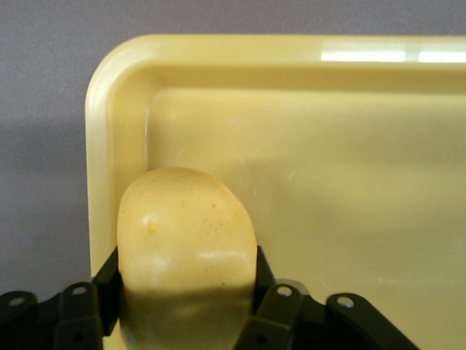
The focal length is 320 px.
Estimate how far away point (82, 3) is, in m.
0.194
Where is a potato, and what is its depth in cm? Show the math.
Pixel: (187, 246)
Opposite edges: (119, 258), (255, 258)
Apparent size = 255 - 119 = 136 px
Actual size ≈ 5.3 cm
Depth = focal length × actual size / apparent size = 320 × 5.3 / 136 = 12.5 cm
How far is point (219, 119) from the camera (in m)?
0.196
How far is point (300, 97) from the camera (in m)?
0.188
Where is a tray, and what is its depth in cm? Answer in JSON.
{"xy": [339, 137], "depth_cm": 18.8}
